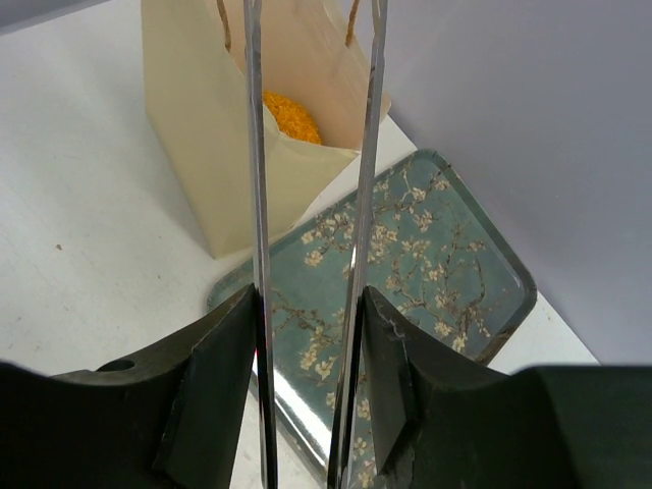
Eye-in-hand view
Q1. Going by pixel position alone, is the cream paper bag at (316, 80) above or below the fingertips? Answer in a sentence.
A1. The cream paper bag at (316, 80) appears above the fingertips in the image.

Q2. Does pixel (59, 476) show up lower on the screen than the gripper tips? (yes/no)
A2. Yes.

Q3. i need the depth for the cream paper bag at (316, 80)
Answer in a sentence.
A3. From the viewpoint of this photo, the cream paper bag at (316, 80) is 344 millimetres away.

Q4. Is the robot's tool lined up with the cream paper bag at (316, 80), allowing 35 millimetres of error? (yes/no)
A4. No

